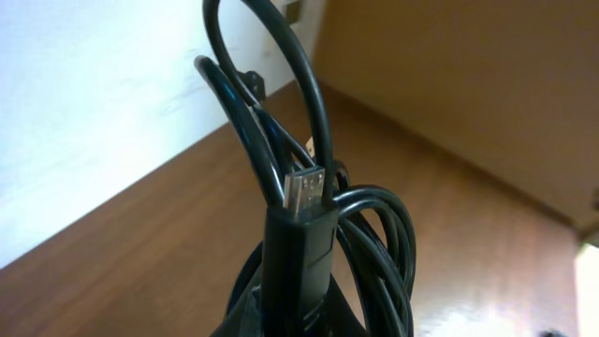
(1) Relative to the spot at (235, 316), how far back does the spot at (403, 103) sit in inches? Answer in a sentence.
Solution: The camera's distance to the spot at (403, 103) is greater than its distance to the spot at (235, 316) by 30.1 inches.
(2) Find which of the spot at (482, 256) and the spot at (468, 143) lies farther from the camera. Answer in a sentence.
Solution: Checking the spot at (482, 256) against the spot at (468, 143), the farther from the camera turns out to be the spot at (468, 143).
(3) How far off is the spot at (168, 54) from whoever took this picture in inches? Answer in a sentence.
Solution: Looking through the camera, the spot at (168, 54) is about 18.4 inches away.
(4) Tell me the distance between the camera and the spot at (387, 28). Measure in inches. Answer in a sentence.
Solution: In this image, the depth of the spot at (387, 28) is roughly 29.5 inches.
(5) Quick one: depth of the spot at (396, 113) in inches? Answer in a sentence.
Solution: The spot at (396, 113) has a depth from the camera of 33.6 inches.
